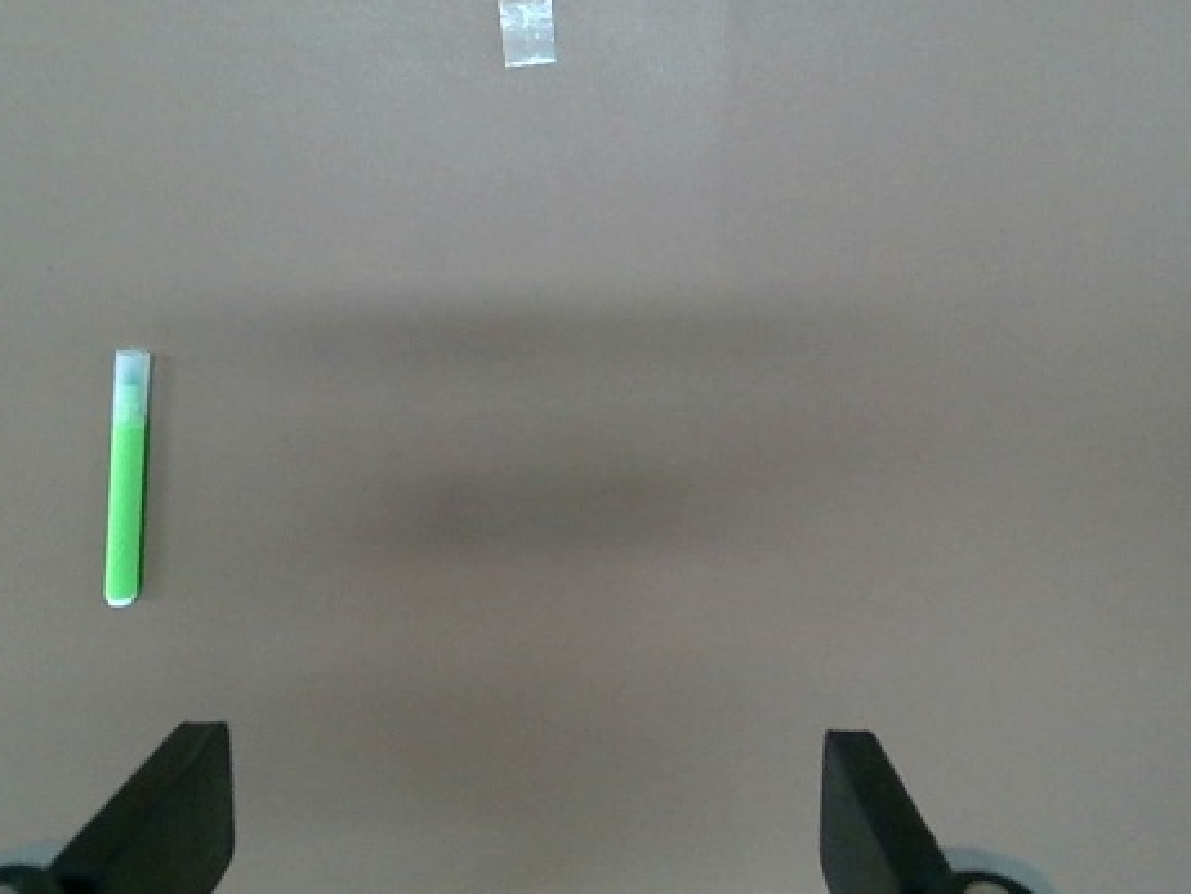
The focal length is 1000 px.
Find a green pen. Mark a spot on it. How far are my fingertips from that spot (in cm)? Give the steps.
Where the fingertips would meet: at (530, 749), depth ~ 16.4 cm
Green pen: at (125, 480), depth ~ 49.3 cm
Ahead = object depth - fingertip depth = 49.3 - 16.4 = 32.9 cm
Right of the fingertips ~ -22.2 cm
Down from the fingertips ~ -0.8 cm
Distance = sqrt(ahead**2 + right**2 + down**2) = sqrt(32.9**2 + (-22.2)**2 + (-0.8)**2) = 39.7 cm
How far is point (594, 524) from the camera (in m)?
0.513
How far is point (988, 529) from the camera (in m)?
0.521
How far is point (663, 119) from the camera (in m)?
0.470
